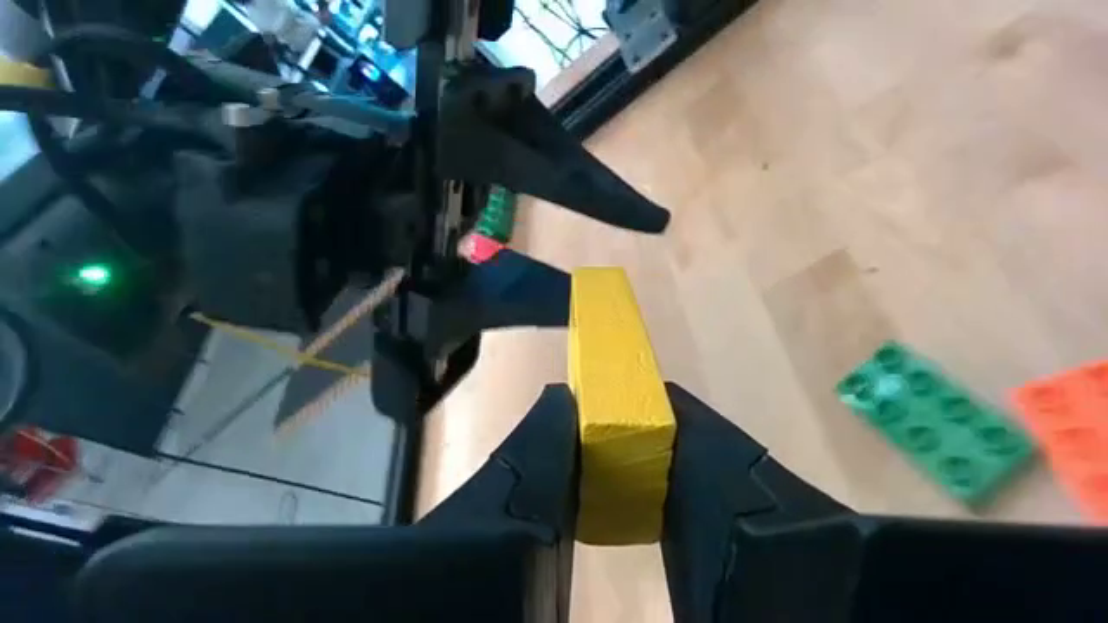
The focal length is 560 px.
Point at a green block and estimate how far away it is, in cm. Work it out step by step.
Pixel: (953, 431)
Edge pixels: (907, 453), (962, 388)
Size in pixels = sqrt((962 - 907)^2 + (453 - 388)^2) = 85 px
Physical size: about 3.1 cm
Depth = focal length * physical size / size in pixels = 560 * 3.1 / 85 = 20.4 cm
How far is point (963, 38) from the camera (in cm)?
30.6
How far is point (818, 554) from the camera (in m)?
0.044
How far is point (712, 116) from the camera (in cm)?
42.6
